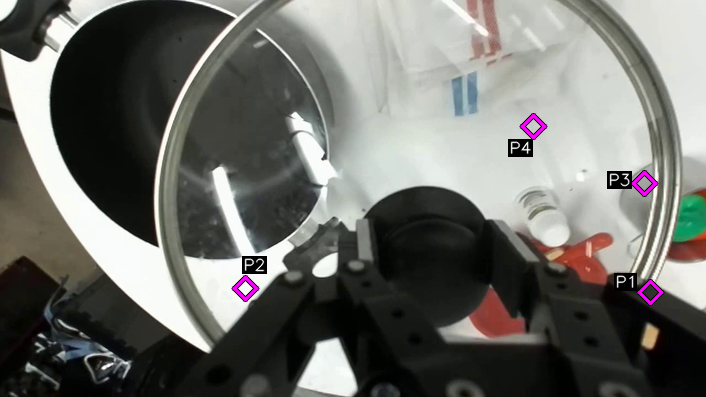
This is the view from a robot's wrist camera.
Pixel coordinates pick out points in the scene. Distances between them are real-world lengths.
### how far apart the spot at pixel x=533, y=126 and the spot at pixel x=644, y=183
14.1 centimetres

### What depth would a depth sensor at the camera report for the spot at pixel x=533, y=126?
42.7 centimetres

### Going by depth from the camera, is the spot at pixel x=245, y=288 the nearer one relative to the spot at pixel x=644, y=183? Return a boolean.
false

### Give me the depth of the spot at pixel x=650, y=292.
11.4 centimetres

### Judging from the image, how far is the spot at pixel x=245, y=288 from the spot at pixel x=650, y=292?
51.3 centimetres

